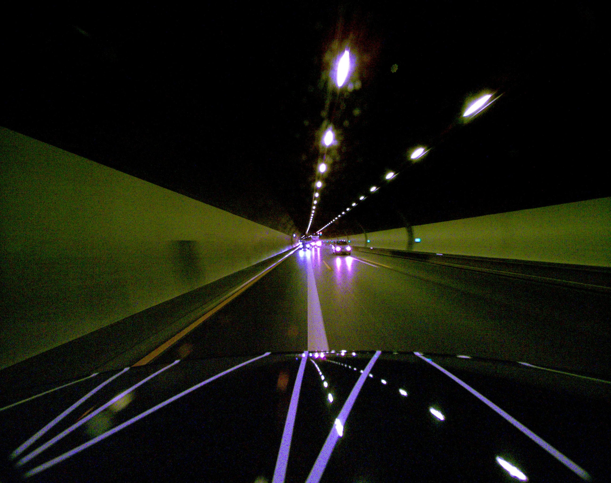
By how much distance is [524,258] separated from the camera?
12551 mm

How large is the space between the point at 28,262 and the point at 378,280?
9.27 metres

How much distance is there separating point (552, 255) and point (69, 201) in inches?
726

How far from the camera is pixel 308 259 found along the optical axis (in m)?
19.7

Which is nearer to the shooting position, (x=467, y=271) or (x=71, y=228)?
(x=71, y=228)

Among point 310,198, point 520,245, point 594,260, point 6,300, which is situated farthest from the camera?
point 310,198

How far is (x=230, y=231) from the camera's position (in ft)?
35.9

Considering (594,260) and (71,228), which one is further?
(594,260)

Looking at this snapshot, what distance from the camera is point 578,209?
9986 mm

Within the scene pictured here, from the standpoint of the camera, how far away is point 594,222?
9.53 meters

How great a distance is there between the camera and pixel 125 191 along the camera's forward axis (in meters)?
4.61

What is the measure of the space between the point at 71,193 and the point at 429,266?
1482 centimetres

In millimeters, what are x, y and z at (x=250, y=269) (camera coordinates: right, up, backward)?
(-3306, -1519, -12614)

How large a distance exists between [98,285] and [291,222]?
3185 cm

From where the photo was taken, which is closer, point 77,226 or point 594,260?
point 77,226

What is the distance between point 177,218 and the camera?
6514mm

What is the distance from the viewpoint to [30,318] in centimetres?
298

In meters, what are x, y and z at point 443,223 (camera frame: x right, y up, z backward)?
(12.59, 1.87, -19.76)

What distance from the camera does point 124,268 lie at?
461 centimetres

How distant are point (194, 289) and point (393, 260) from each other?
51.0ft

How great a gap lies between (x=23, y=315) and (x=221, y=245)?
7.04m

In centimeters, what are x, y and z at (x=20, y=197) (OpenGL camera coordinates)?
(-396, 64, -296)

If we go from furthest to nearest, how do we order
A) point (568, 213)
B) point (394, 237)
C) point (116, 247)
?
point (394, 237), point (568, 213), point (116, 247)
